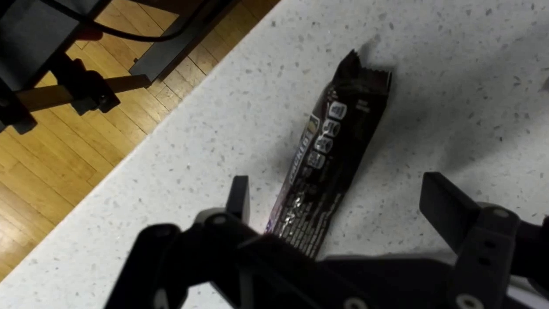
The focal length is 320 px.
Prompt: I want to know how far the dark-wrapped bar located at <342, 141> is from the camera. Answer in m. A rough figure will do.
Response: 0.15 metres

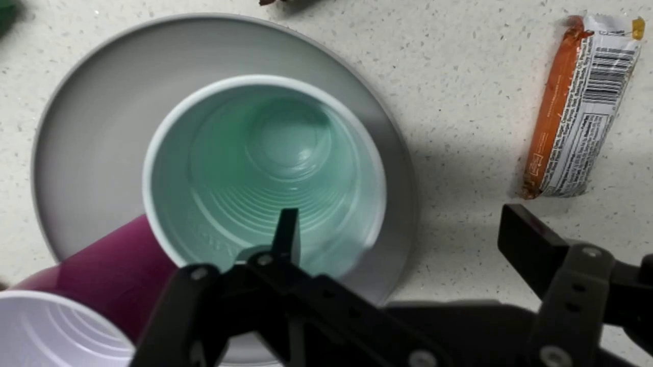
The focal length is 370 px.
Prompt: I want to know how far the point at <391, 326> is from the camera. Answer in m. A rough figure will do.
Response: 0.08 metres

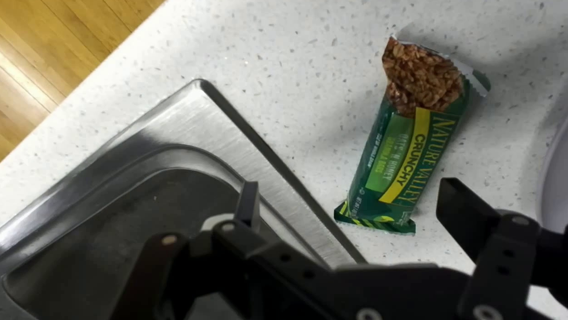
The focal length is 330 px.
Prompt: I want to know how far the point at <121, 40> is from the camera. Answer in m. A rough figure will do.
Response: 1.12 metres

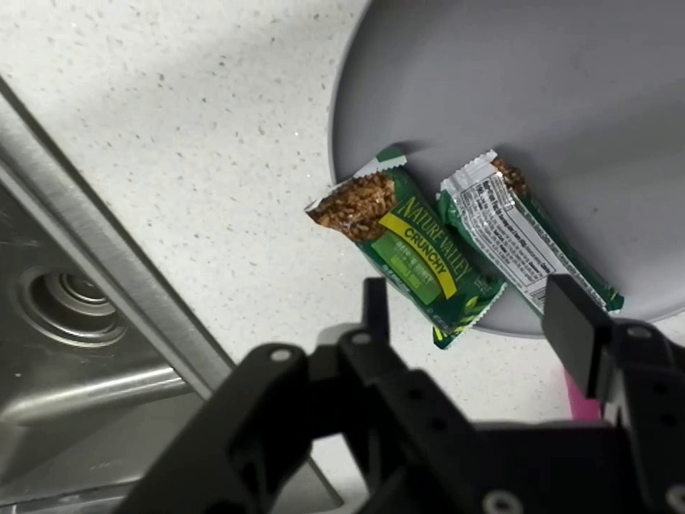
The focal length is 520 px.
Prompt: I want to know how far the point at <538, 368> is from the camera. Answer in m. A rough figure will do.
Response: 0.37 metres

